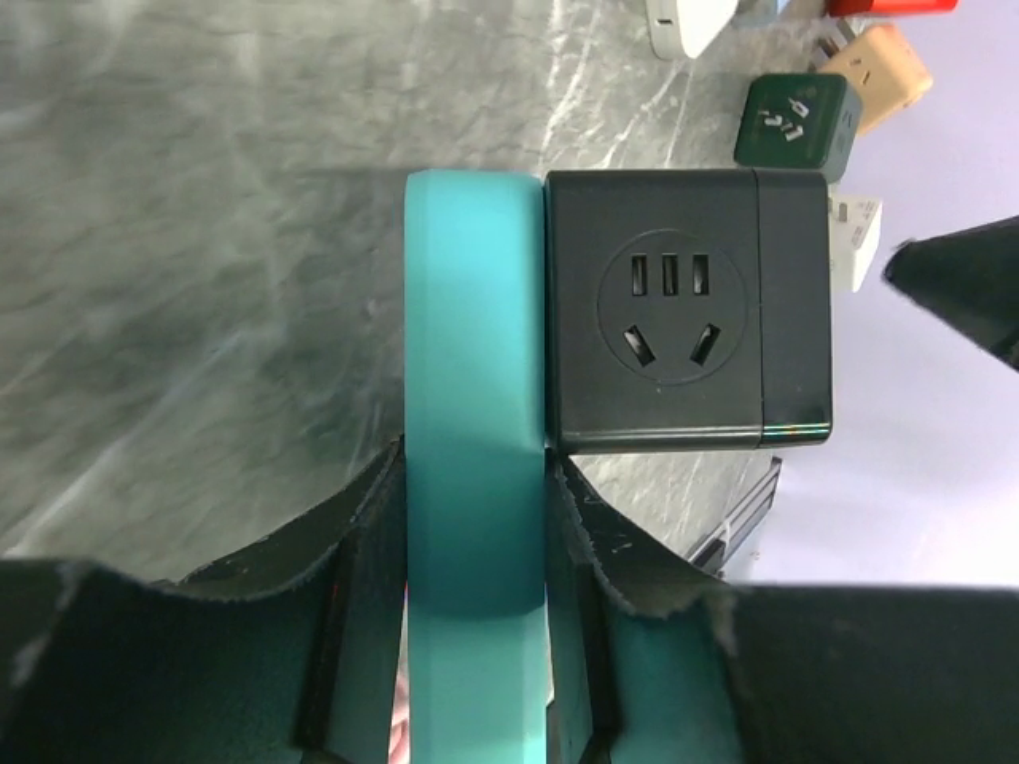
Quick check: width of the black cube adapter? Round it. Write numbers in words.
Two inches.
Estimate the camera's range to the black outlet cube at <801, 118>. Round it. Write numbers in words.
Fifteen inches.
